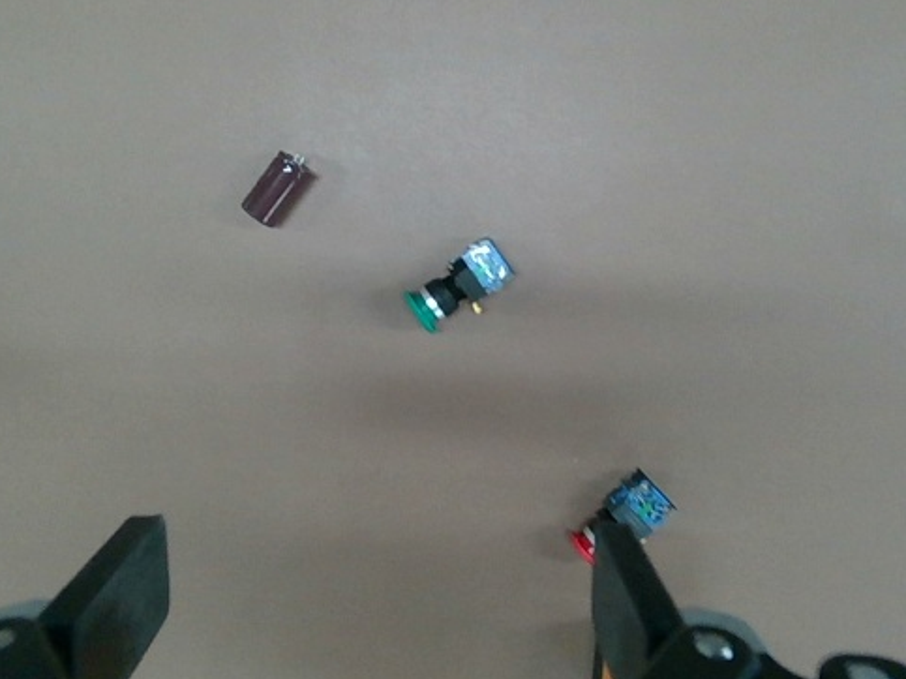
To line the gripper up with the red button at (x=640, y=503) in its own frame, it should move 0.169 m right and 0.157 m down.
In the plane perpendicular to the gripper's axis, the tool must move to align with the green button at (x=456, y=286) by 0.031 m right and 0.007 m up.
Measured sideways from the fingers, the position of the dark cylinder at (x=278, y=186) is 0.099 m left.
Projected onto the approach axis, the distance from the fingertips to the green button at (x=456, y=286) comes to 0.371 m.
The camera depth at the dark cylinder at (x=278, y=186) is 0.529 m.
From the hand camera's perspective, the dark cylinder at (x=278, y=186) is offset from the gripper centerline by 0.080 m up.
